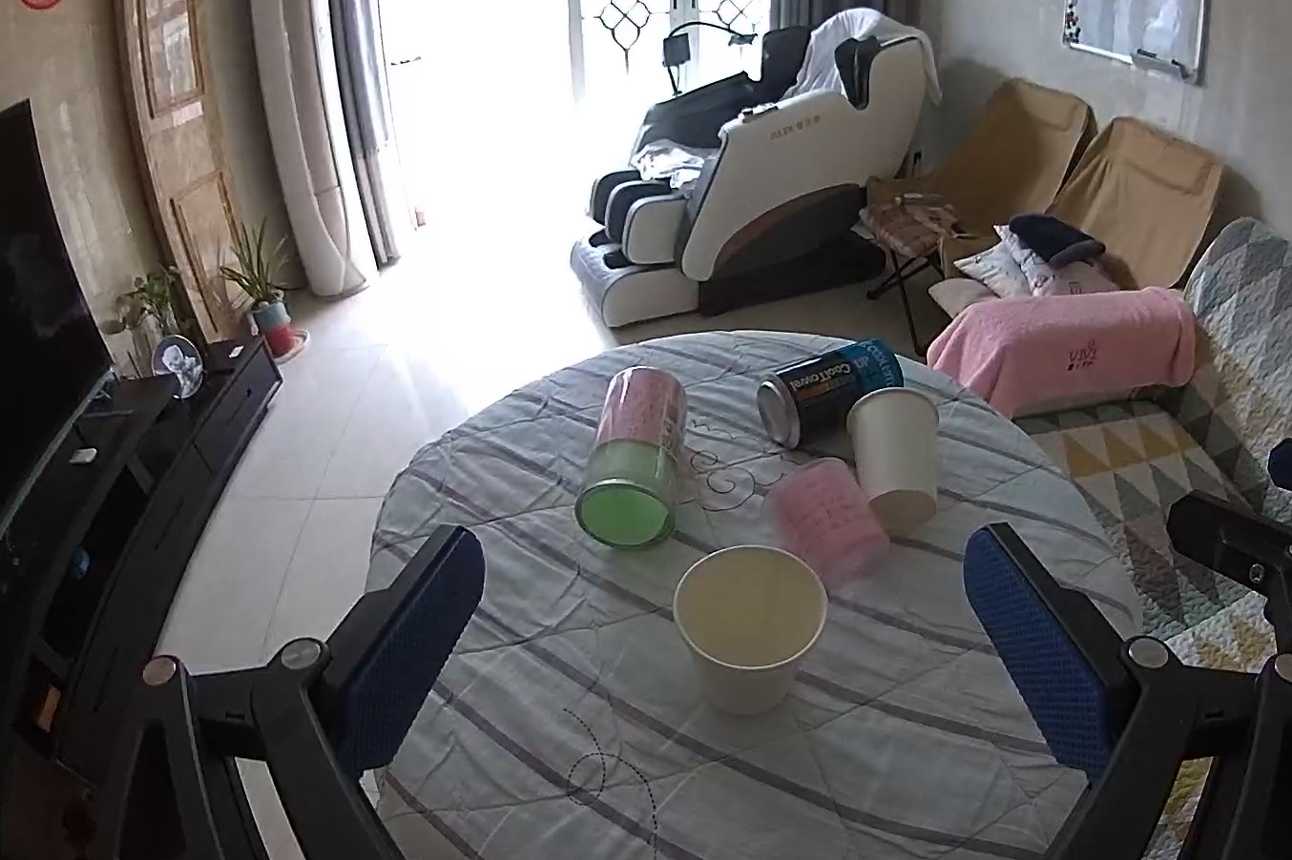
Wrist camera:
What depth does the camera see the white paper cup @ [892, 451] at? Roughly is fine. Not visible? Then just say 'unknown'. ~388 millimetres.
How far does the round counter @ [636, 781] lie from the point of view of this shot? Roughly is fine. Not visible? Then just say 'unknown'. ~246 millimetres.
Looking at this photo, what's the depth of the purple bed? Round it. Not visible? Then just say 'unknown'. unknown
